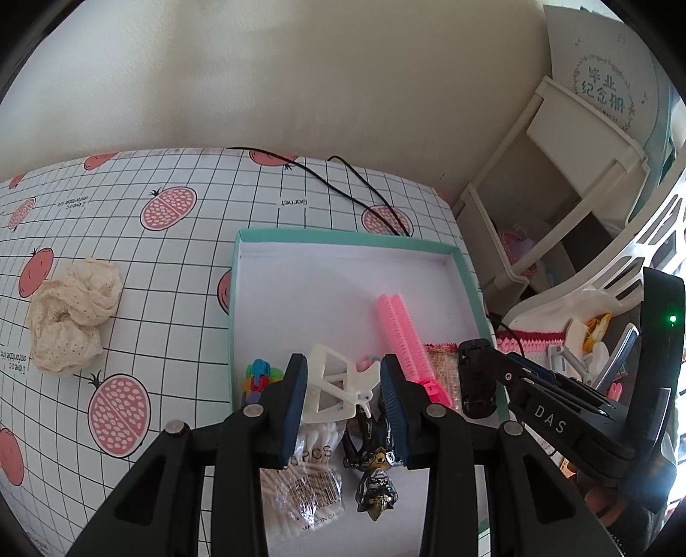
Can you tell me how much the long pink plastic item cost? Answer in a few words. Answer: No, I can't tell its price.
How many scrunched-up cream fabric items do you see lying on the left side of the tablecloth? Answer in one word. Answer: One
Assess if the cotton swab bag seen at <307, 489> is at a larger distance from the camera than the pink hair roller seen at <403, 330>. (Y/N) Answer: N
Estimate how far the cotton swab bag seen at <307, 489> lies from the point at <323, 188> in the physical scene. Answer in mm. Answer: ~302 mm
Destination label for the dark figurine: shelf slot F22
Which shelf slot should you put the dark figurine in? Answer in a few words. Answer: Shelf slot F22
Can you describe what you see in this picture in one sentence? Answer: A black gripper is over a teal-rimmed white tray of small items on a grid-patterned tablecloth with red fruit prints, with a cluttered white rack to the right.
